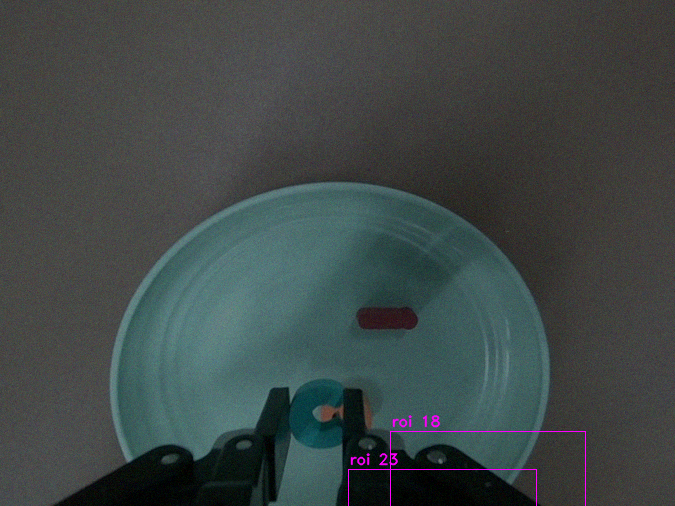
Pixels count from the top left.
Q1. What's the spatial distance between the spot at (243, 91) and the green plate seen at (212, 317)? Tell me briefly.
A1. Straight-line distance, the spot at (243, 91) to the green plate seen at (212, 317): 103 mm.

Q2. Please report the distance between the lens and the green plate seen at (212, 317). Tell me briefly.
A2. The green plate seen at (212, 317) lies at roughly 192 mm from the camera.

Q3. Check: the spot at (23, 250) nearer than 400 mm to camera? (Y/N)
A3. Y

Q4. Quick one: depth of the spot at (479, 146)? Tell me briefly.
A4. Relative to the camera, the spot at (479, 146) sits at a depth of 190 mm.

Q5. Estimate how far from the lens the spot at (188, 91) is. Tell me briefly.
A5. From the viewpoint of this photo, the spot at (188, 91) is 176 mm away.

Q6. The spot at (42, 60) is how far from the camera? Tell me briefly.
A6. The range from the camera to the spot at (42, 60) is 169 mm.

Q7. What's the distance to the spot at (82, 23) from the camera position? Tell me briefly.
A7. Along the camera's viewing axis, the spot at (82, 23) is 167 mm out.

